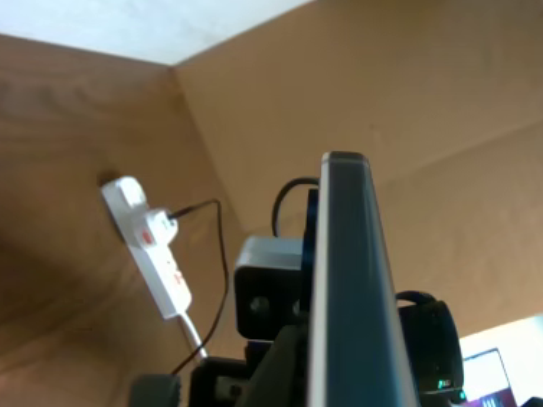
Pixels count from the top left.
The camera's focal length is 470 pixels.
depth check: point (51, 340) vs point (90, 258), which is farther
1) point (51, 340)
2) point (90, 258)
Answer:
2)
depth check: point (372, 378) vs point (23, 354), which is farther
1) point (372, 378)
2) point (23, 354)
Answer:
2)
depth check: point (506, 396) vs point (64, 76), which is farther
1) point (64, 76)
2) point (506, 396)
Answer:
2)
How far back from the lens is point (97, 222)?
1) 2063 millimetres
2) 1393 millimetres
3) 941 millimetres
4) 635 millimetres
Answer:
4)
